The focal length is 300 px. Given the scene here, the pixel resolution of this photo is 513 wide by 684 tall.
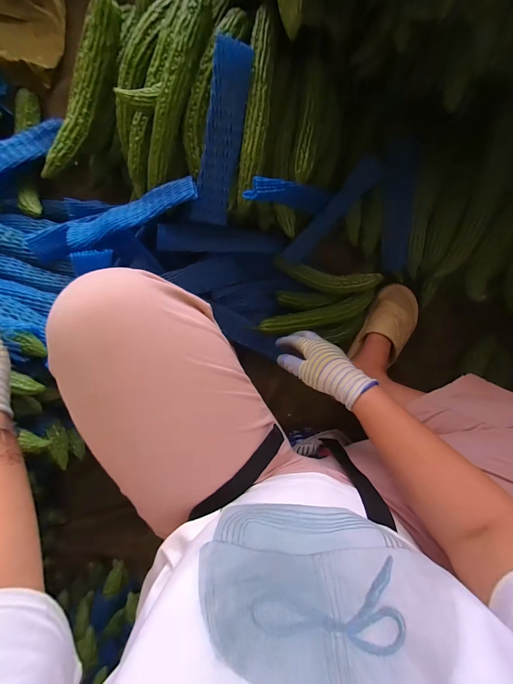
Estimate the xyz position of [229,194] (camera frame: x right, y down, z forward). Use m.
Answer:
(-0.045, -0.240, 0.485)

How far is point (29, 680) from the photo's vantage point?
0.174 metres

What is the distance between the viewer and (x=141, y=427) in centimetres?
31.9

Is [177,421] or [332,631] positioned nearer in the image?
[332,631]

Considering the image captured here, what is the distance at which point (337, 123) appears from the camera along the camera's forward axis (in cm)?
53.7

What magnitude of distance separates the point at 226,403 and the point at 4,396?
254 mm

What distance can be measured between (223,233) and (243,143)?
165 mm

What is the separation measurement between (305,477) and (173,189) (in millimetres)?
461

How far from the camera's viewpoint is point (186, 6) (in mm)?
404

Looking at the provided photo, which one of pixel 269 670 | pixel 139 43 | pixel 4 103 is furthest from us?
pixel 4 103

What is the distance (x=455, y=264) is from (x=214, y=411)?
52.5cm

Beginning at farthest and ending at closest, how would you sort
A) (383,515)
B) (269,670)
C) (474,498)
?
(383,515) > (474,498) > (269,670)

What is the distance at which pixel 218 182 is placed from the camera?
47.5 cm

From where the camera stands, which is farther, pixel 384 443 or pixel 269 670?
pixel 384 443

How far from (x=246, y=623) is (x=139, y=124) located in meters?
0.626

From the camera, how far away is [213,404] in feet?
1.074

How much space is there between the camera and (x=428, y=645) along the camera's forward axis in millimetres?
169

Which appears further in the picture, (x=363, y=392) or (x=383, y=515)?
(x=363, y=392)

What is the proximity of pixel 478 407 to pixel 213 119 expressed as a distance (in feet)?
1.874

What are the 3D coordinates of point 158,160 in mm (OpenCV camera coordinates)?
(-157, -290, 475)

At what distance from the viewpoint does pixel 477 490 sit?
0.289 metres

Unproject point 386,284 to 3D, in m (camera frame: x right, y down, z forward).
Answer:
(0.265, -0.117, 0.606)

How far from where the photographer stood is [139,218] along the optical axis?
1.580ft
